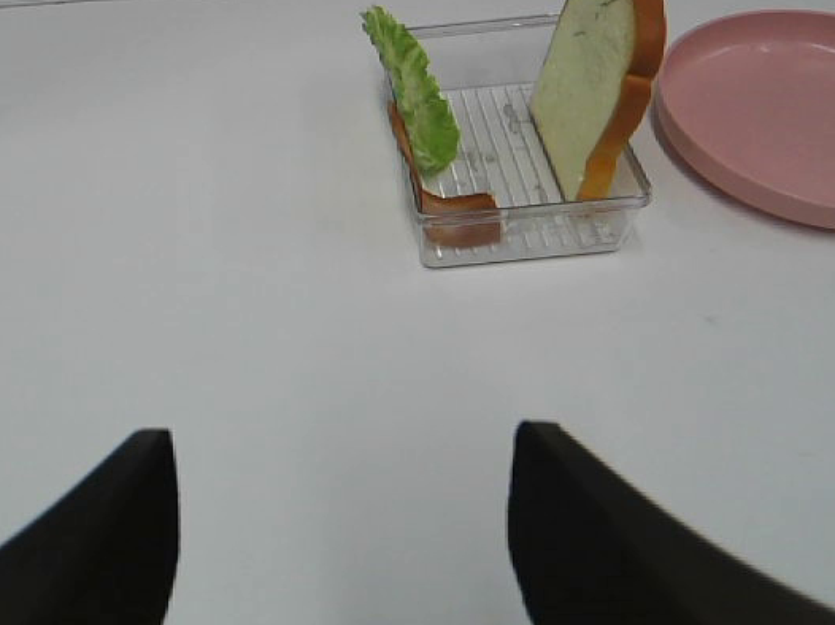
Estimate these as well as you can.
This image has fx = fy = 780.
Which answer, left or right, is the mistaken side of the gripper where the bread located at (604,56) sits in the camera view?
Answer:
left
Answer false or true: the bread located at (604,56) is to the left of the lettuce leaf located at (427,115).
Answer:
false
